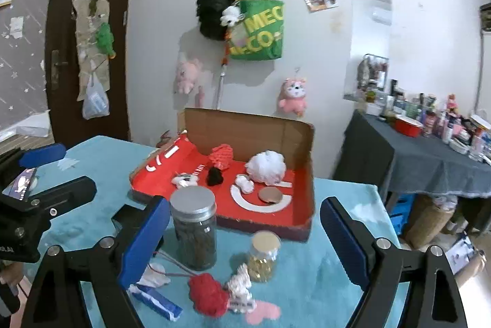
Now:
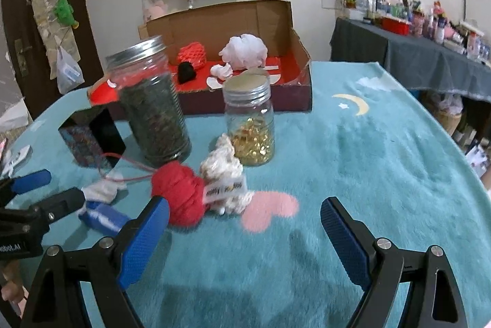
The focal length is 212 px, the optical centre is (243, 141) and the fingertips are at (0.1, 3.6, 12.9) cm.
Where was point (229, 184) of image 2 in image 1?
[245, 303]
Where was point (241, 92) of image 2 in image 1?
[262, 252]
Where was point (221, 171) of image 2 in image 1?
[240, 293]
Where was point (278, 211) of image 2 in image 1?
[268, 315]
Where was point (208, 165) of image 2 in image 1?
[233, 288]
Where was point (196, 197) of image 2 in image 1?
[223, 305]
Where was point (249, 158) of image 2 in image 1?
[256, 278]
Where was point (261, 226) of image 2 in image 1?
[256, 321]
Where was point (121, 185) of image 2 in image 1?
[167, 280]
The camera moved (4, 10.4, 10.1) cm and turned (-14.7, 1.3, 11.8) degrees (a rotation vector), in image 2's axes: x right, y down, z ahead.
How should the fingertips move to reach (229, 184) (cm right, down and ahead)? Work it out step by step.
Same point in image 1: (245, 303)
Lens distortion: too large to triangulate
Depth ~ 14.1 cm
Right of the camera = (x - centre x) * depth / focal length = (229 - 243) * 14.1 / 212 = -0.9 cm
Down from the camera = (y - centre y) * depth / focal length = (184 - 141) * 14.1 / 212 = 2.9 cm
Offset = (right, down, depth) - fingertips = (-0.9, 2.9, 14.1) - (0.1, 3.6, 12.9) = (-1.0, -0.7, 1.2) cm
Is that point where the fingertips would close? maybe
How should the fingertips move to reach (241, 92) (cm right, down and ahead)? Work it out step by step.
Same point in image 1: (262, 252)
Lens distortion: too large to triangulate
Depth ~ 16.0 cm
Right of the camera = (x - centre x) * depth / focal length = (241 - 243) * 16.0 / 212 = -0.2 cm
Down from the camera = (y - centre y) * depth / focal length = (92 - 141) * 16.0 / 212 = -3.7 cm
Offset = (right, down, depth) - fingertips = (-0.2, -3.7, 16.0) - (0.1, 3.6, 12.9) = (-0.3, -7.3, 3.1) cm
Is that point where the fingertips would close? no
